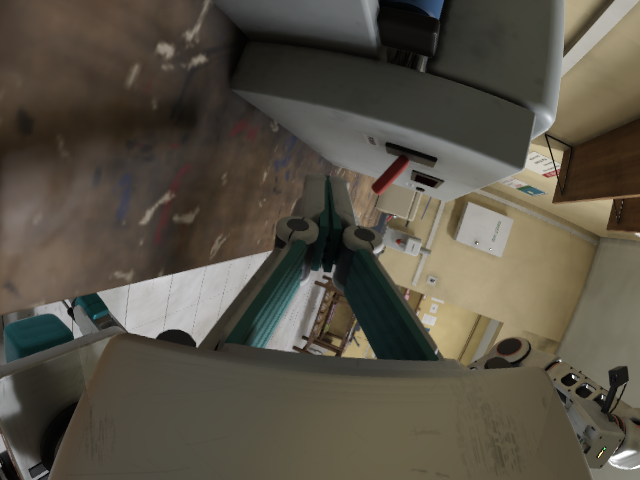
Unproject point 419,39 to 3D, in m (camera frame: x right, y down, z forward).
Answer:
(0.053, -0.107, 0.141)

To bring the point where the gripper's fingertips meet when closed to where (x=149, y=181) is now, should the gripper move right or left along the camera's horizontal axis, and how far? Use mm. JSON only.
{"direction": "left", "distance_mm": 101}

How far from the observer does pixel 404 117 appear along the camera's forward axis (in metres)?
0.170

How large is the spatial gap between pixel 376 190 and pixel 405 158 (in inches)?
1.27

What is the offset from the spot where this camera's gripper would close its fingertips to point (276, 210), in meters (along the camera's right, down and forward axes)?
(-0.053, -0.016, 0.196)

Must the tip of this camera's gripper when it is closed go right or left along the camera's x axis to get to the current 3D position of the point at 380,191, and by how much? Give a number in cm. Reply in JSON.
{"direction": "right", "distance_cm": 4.2}

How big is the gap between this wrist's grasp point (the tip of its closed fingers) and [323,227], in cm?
4.4

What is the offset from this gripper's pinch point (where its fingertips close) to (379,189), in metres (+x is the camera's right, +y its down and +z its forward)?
(0.041, -0.018, 0.057)

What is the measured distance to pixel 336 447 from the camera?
40mm

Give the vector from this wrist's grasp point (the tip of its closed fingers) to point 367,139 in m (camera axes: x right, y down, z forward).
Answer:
(0.034, -0.059, 0.063)

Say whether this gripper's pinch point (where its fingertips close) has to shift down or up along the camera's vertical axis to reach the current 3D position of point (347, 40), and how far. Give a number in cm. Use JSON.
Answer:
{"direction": "up", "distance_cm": 9.8}

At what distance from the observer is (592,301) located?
7.150 feet

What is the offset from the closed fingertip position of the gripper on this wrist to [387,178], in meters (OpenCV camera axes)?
(0.047, -0.026, 0.054)

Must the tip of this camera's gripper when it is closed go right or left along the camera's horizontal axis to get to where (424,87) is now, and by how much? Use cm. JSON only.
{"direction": "right", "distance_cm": 5.9}

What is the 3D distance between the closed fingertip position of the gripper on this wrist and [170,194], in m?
0.100

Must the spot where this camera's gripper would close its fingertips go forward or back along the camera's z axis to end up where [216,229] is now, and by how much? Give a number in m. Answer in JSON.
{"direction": "forward", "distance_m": 0.085}

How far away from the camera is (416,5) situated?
0.130 m

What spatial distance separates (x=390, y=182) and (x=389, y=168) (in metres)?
0.010

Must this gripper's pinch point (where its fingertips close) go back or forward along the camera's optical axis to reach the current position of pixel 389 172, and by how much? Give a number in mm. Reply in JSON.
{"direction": "forward", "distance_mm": 54}
